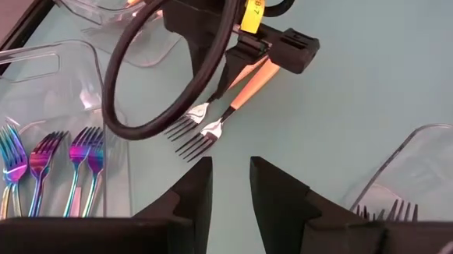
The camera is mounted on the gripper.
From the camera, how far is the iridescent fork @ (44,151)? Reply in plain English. About 29.0 centimetres from the camera.
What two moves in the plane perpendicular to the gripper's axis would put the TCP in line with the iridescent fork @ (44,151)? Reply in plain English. In the end effector's frame, pointing the fingers straight at the iridescent fork @ (44,151) calls for a shift of 19.9 centimetres left and 7.5 centimetres down.
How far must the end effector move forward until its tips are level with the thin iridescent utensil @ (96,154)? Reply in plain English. Approximately 16.7 centimetres.
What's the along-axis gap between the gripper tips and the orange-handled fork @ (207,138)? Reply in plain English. Approx. 18.1 centimetres.
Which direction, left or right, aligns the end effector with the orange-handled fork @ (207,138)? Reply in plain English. Left!
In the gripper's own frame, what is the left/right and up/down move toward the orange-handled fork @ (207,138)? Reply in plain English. Move the gripper 1.0 centimetres left and 6.5 centimetres down.
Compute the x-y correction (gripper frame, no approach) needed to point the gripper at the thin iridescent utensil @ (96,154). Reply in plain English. You'd move 14.0 centimetres left and 8.0 centimetres down.
